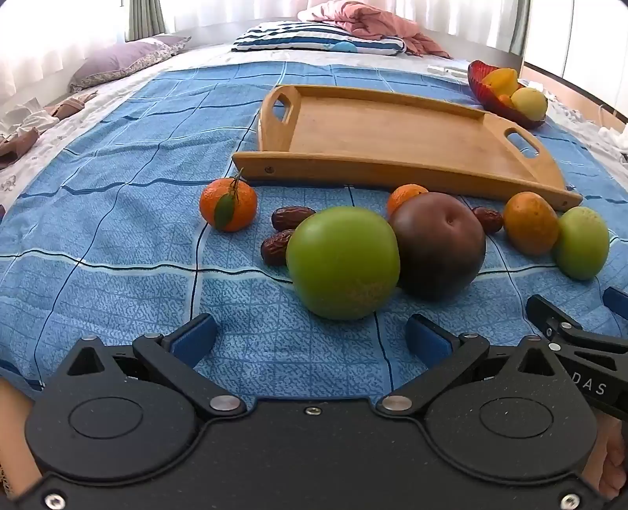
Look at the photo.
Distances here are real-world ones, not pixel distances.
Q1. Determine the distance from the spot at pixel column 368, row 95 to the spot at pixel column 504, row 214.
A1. 297 mm

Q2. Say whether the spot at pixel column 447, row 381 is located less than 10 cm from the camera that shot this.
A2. Yep

